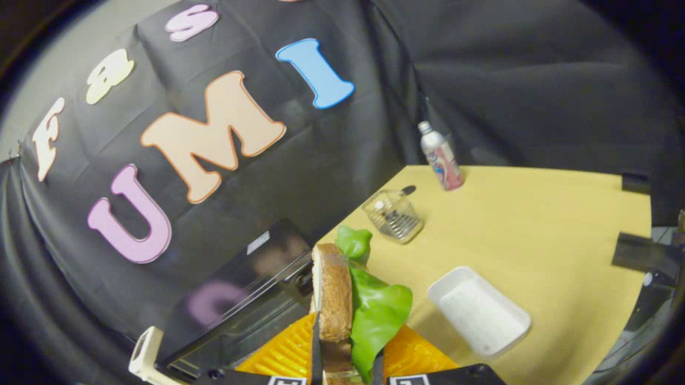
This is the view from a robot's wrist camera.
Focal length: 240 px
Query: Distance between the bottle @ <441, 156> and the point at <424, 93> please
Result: 62.2cm
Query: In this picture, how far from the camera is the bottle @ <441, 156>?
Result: 53.6cm
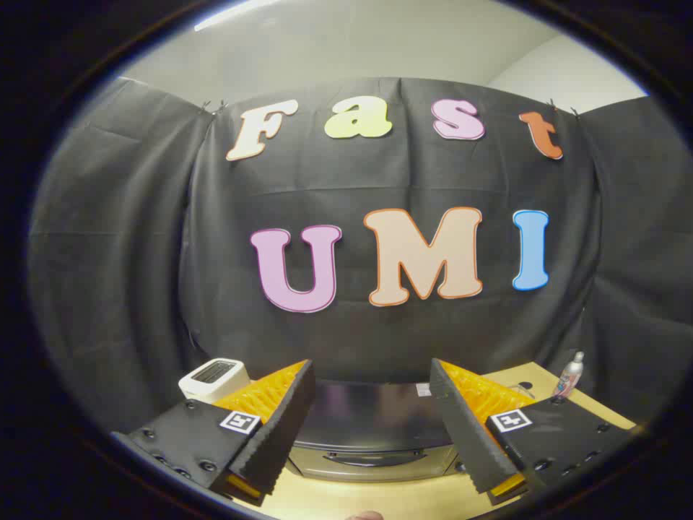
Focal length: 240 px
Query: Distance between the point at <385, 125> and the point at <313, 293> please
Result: 66.3cm
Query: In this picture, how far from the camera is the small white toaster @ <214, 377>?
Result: 45.5cm
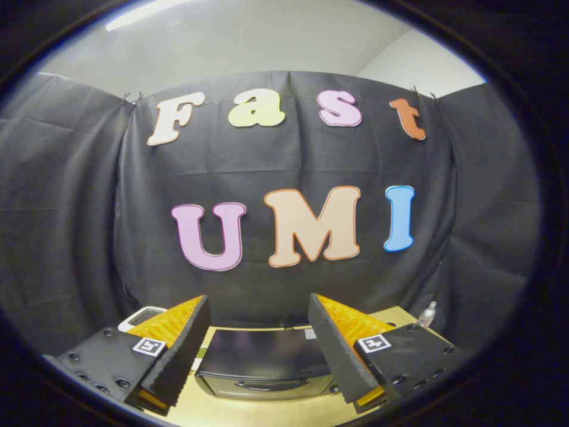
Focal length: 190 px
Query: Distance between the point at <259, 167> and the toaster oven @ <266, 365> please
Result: 68.1cm
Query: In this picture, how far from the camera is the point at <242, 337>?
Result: 40.5cm
